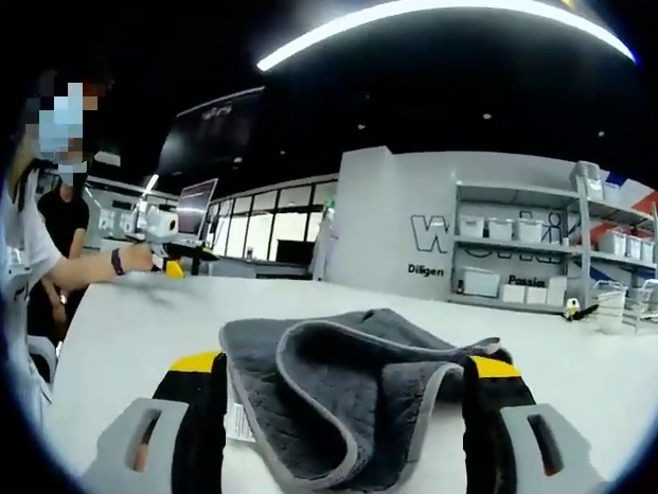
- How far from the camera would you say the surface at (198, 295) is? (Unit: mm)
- It's 487 millimeters away.
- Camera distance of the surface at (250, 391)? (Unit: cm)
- Estimated at 14.1 centimeters.
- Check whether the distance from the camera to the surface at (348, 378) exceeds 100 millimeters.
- Yep.
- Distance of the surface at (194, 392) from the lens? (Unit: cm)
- Maybe 6.8 centimeters.
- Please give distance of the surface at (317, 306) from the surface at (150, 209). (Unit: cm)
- Around 49.1 centimeters.
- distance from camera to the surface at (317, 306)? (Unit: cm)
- 59.7 centimeters or so.
